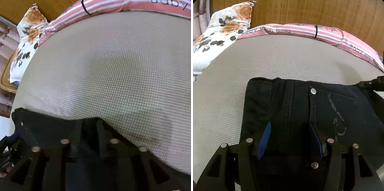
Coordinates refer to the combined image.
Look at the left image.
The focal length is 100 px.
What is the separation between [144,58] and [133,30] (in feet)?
0.25

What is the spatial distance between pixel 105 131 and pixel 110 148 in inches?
0.90

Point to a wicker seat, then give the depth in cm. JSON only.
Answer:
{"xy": [7, 86], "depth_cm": 59.8}

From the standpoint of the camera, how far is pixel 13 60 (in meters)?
0.54

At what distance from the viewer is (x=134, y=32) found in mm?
141

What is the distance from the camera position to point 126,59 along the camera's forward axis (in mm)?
133

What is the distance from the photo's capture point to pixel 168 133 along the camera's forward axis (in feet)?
0.25

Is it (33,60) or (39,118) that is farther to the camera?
(33,60)

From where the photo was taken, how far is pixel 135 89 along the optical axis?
113mm

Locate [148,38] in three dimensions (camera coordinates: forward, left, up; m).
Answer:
(0.125, -0.092, 0.098)

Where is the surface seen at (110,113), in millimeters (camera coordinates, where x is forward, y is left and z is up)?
(119, -19, -22)

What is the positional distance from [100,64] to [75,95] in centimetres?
6.6

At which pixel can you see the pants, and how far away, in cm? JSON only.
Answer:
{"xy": [53, 126], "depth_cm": 14.6}

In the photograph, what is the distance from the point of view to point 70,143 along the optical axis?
7.3cm

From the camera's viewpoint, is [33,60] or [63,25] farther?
[33,60]

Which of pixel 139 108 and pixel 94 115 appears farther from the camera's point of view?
pixel 94 115

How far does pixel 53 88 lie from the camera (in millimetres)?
197

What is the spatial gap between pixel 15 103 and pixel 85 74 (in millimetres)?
451

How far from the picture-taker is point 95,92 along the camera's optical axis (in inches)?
5.52
